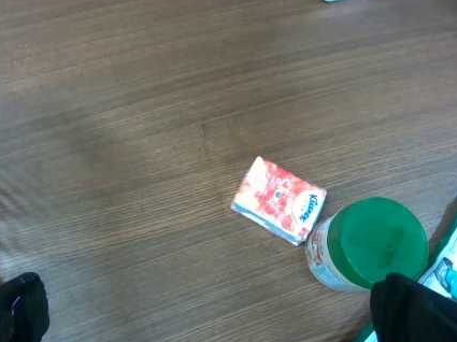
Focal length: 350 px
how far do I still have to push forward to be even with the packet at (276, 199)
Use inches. 7.9 in
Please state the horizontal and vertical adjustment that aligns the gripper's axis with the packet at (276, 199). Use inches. right by 2.2 in / down by 3.6 in
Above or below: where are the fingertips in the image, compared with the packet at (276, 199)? below
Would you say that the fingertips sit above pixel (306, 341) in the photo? yes
